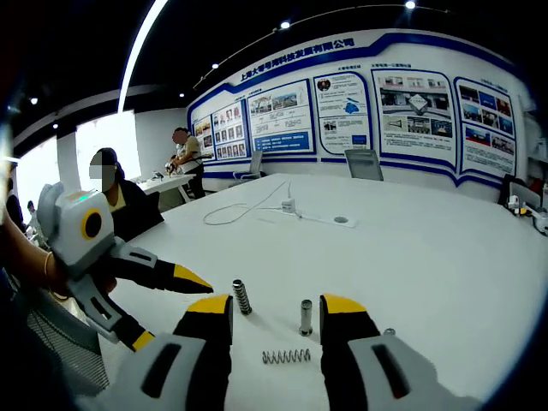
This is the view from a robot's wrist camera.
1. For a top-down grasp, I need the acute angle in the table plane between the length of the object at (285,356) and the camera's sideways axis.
Approximately 0°
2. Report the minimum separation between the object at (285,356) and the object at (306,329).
Approximately 22 mm
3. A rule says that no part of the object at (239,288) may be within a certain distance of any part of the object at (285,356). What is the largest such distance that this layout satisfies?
Approximately 69 mm
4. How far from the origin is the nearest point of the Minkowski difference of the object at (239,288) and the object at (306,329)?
Approximately 72 mm
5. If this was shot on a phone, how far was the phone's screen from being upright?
Approximately 19°
